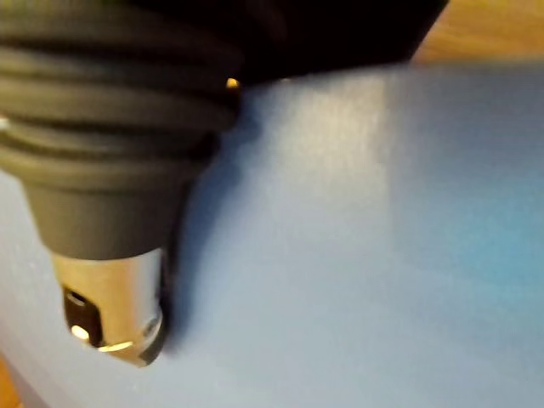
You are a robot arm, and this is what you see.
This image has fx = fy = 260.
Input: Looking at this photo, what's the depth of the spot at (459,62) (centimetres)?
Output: 9.4 centimetres
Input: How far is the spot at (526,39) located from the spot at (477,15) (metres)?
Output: 0.023 metres
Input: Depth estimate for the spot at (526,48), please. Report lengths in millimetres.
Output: 82 millimetres
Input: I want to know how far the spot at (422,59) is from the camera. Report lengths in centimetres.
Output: 9.8 centimetres
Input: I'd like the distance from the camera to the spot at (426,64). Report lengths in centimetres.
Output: 9.8 centimetres
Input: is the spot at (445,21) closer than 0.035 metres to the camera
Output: no
